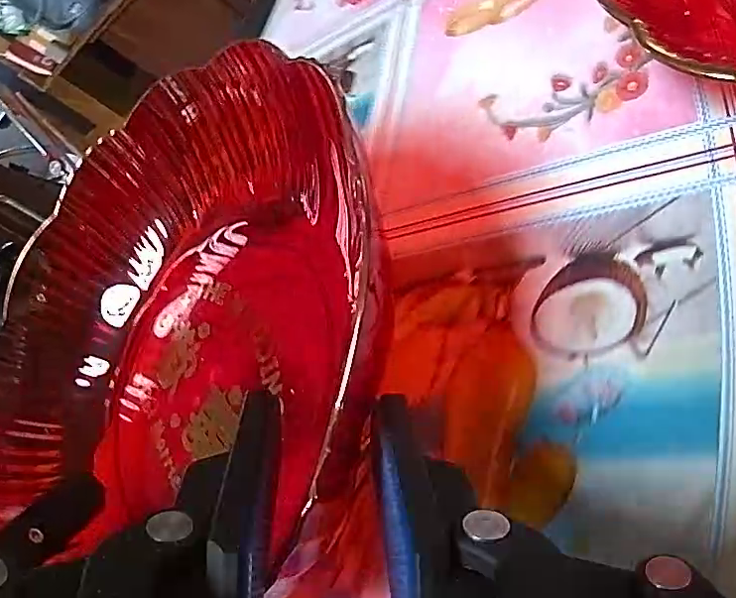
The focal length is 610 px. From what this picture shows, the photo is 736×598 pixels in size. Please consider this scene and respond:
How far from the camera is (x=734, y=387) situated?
11.9 cm

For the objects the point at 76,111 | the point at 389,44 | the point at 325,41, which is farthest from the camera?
the point at 76,111

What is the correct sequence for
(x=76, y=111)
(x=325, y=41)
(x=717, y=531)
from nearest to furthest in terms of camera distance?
1. (x=717, y=531)
2. (x=325, y=41)
3. (x=76, y=111)

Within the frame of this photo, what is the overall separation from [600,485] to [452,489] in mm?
60

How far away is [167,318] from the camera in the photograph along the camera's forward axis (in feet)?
0.644

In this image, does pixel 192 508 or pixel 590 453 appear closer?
pixel 192 508

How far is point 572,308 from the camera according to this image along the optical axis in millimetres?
159

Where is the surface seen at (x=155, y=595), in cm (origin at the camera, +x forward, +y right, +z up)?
(6.6, -2.5, -3.7)

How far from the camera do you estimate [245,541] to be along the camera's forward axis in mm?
78

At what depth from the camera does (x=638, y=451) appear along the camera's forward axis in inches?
5.10

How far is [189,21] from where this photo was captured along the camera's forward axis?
1.436 metres

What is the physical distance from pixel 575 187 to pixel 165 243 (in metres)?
0.136

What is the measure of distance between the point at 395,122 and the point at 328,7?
0.156 m

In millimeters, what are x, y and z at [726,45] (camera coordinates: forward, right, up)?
(149, 109, 73)

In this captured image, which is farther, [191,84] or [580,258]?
[191,84]

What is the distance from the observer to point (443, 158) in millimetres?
222

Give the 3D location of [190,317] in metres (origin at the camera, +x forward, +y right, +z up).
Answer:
(0.191, -0.057, -0.007)

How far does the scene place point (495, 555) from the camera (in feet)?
0.243

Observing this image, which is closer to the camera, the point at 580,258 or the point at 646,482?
the point at 646,482

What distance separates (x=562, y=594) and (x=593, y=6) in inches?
8.09

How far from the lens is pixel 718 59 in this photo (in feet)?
0.411

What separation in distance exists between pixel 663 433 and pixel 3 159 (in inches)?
163.09

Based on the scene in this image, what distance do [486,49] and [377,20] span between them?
97mm
